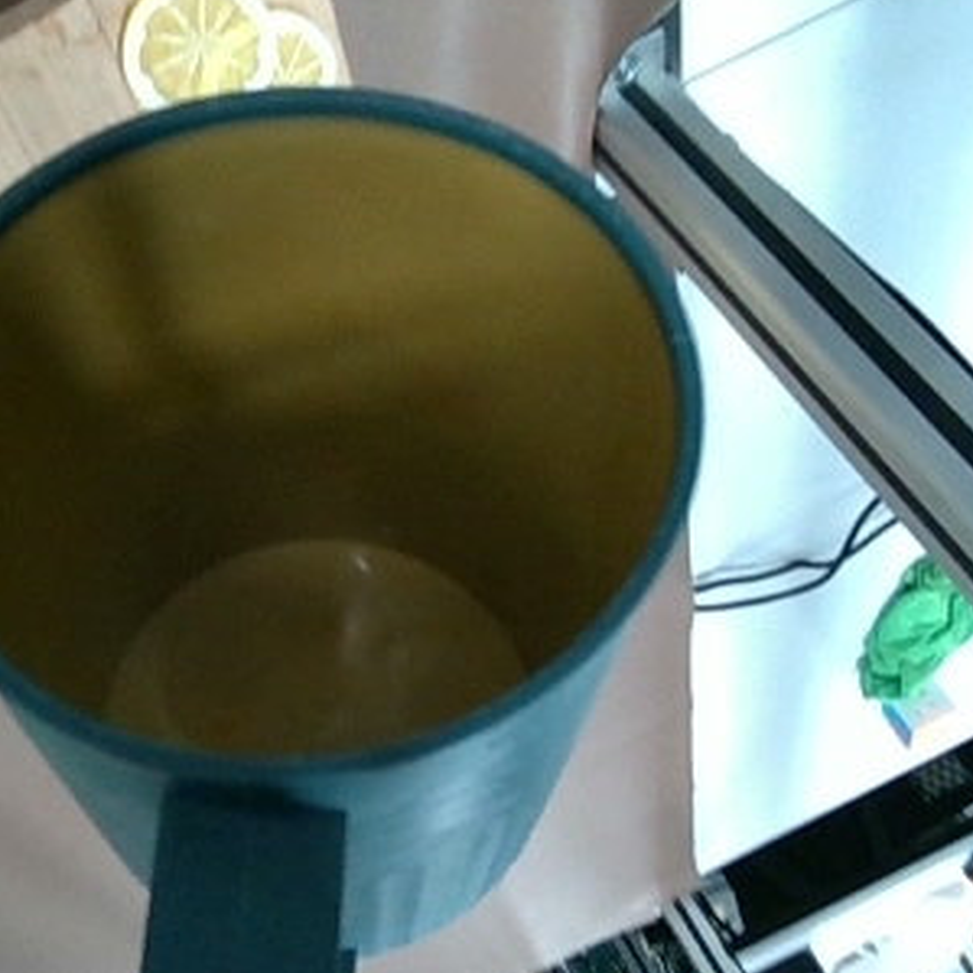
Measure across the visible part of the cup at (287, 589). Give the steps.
Actual span ~ 6.9 cm
Edges: (18, 713), (698, 401)
Span in the image = sqrt((698 - 18)**2 + (713 - 401)**2) = 748 px
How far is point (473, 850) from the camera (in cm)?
13.7
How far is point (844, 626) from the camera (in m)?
1.167
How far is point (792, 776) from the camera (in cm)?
143.6
